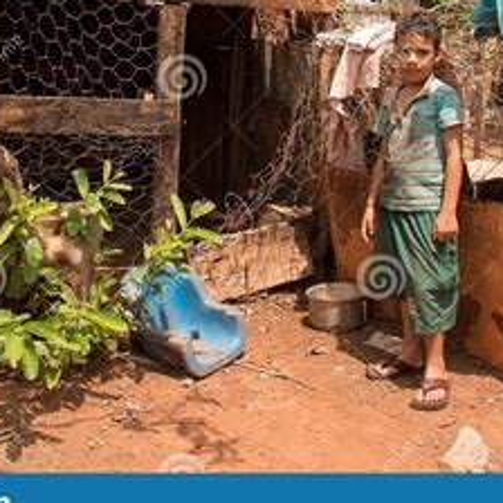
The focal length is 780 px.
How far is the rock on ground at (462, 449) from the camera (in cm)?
331.8
